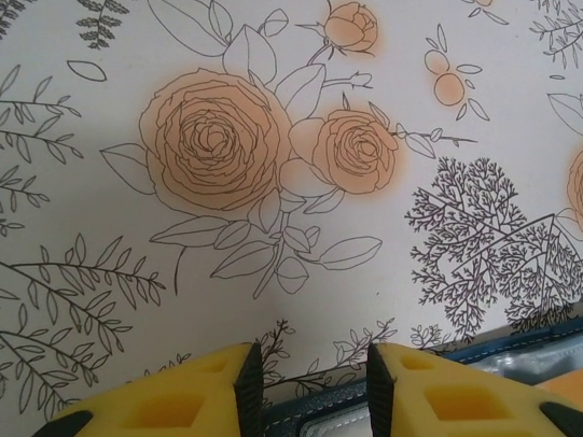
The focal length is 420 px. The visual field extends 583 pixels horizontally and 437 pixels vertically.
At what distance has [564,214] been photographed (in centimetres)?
14.8

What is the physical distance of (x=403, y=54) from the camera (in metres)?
0.14

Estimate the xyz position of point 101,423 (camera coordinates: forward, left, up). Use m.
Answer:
(0.063, 0.028, -0.030)

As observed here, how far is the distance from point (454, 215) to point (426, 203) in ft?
0.04

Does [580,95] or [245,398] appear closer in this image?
[245,398]

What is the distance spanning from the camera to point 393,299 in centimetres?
12.4

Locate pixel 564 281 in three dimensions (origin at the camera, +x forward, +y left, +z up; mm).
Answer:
(145, -97, -22)

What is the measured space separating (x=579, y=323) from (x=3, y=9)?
0.637 feet

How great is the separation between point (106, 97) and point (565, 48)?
167 mm

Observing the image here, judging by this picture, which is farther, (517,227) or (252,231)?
(517,227)

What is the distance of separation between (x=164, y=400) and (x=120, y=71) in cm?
8.0

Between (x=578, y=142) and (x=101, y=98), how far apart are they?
0.17 metres

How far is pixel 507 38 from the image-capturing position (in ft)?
0.49

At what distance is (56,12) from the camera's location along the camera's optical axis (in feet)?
0.34

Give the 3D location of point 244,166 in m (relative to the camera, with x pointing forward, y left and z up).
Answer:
(0.115, 0.013, 0.014)

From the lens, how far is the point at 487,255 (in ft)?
0.45

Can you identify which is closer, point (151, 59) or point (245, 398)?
point (245, 398)

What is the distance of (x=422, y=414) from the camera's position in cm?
6.2

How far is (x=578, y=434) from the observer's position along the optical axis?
55mm

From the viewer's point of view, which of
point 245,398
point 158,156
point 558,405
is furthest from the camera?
point 158,156

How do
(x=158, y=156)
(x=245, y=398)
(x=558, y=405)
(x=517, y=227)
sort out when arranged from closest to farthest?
(x=558, y=405) < (x=245, y=398) < (x=158, y=156) < (x=517, y=227)

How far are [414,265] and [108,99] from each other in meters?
0.10

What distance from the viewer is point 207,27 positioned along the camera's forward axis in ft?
0.38
